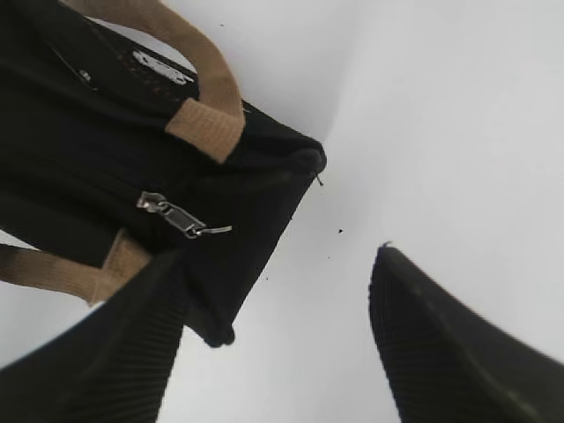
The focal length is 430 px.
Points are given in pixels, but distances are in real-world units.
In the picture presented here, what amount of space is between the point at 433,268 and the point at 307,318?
112 mm

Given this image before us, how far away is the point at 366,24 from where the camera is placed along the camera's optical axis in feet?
1.079

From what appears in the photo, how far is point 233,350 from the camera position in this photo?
0.353 meters

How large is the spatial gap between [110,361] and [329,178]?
0.922 ft

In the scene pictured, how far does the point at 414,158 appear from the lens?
345mm

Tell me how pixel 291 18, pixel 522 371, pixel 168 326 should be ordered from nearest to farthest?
pixel 522 371
pixel 168 326
pixel 291 18

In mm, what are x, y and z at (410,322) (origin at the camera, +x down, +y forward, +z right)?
(27, 93, 27)

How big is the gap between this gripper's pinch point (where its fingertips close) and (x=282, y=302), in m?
0.239

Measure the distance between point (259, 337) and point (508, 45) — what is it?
30.4 cm

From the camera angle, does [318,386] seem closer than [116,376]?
No

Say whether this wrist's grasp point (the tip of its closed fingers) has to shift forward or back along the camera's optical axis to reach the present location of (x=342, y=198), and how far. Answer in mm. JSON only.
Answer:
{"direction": "forward", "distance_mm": 224}

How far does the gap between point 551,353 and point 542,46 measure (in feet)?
0.842

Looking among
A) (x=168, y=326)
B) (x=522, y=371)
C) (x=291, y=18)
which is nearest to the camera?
(x=522, y=371)

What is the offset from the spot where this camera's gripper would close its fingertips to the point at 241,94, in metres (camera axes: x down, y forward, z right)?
(-0.102, 0.208, -0.031)

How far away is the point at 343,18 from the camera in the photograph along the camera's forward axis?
32.7 cm

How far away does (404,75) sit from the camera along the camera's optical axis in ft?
1.103

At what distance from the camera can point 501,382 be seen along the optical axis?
0.206ft

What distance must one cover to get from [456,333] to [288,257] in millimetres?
272

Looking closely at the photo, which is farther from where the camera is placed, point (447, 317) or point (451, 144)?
point (451, 144)

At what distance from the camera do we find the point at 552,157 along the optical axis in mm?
353

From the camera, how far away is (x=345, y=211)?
346 millimetres

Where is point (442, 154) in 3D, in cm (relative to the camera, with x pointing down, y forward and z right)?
(-3.3, 34.6, 12.7)

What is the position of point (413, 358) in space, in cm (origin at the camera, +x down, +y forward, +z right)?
(3.4, 9.2, 2.7)

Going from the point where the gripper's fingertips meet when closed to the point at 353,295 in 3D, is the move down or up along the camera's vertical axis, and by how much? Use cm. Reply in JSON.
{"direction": "down", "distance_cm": 5.7}

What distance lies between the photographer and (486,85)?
13.47 inches

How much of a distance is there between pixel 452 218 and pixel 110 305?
12.42 inches

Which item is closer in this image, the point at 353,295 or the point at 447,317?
the point at 447,317
